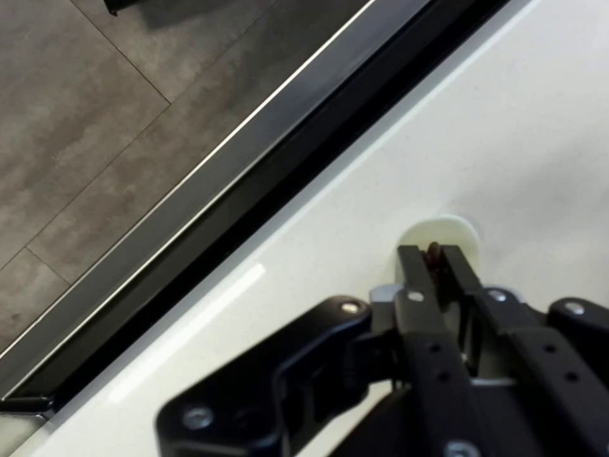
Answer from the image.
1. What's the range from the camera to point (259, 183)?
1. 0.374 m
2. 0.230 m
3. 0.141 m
2. 0.230 m
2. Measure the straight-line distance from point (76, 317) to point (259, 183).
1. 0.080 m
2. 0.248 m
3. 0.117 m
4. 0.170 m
3. 0.117 m
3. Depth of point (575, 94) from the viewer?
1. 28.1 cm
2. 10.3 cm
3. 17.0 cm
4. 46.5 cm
3. 17.0 cm
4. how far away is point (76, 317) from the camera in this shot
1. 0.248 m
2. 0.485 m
1. 0.248 m
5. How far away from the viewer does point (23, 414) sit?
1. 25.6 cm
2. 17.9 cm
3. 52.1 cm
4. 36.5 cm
1. 25.6 cm
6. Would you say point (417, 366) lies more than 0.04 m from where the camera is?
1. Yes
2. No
1. Yes
